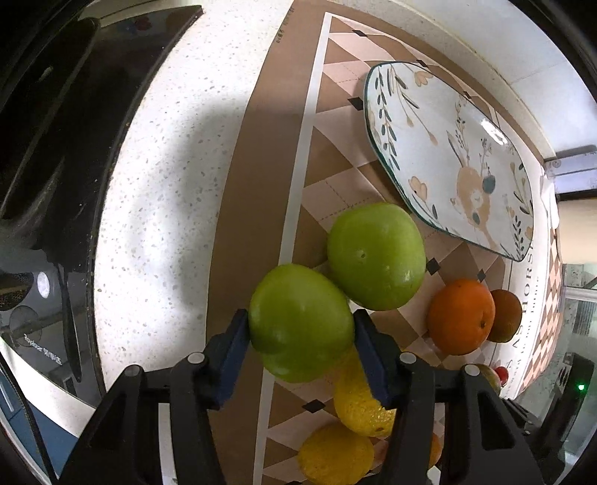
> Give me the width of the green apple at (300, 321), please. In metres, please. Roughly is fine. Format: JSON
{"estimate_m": 0.05}
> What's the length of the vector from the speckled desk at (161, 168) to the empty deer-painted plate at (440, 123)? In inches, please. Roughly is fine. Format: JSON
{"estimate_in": 9}
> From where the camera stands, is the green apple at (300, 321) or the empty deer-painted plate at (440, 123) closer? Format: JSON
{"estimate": "green apple"}
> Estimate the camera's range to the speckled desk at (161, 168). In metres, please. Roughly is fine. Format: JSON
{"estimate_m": 0.12}
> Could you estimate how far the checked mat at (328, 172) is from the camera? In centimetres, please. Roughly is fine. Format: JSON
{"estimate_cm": 15}
